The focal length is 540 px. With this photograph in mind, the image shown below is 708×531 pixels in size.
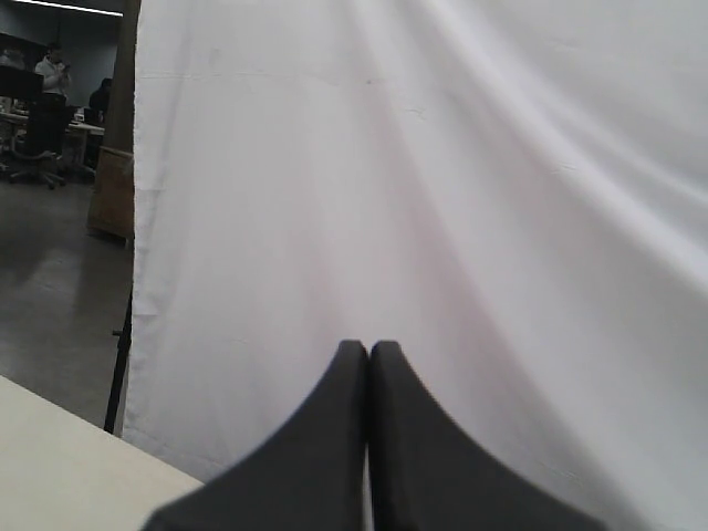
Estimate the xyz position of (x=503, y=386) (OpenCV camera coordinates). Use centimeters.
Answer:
(21.5, 20.2, 77.9)

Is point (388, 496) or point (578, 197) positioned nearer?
point (388, 496)

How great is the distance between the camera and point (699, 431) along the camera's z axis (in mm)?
695

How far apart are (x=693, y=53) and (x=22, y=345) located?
3.150 metres

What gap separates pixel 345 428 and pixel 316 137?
81.3 centimetres

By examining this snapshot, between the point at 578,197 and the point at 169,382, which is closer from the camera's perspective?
the point at 578,197

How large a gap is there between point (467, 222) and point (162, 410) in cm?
71.0

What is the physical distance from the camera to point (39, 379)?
2.551 meters

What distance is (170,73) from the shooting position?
974mm

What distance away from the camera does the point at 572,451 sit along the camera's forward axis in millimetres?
742

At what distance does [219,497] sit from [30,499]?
2.565 feet

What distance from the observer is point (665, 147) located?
698mm

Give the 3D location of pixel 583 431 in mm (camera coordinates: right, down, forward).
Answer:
(309, 251, 736)

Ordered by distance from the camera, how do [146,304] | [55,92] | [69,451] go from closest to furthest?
[69,451], [146,304], [55,92]

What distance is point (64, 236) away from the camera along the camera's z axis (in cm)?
501.5

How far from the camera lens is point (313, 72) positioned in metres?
0.866

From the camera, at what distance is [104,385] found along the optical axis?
2.620 meters

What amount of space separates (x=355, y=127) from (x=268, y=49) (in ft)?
0.662

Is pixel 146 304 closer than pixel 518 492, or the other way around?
pixel 518 492

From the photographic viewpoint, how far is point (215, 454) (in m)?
1.047

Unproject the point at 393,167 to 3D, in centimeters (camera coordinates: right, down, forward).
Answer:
(6.1, -11.6, 82.0)

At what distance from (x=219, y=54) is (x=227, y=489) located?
946mm

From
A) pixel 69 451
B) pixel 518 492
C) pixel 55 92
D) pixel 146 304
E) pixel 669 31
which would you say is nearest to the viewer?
pixel 518 492
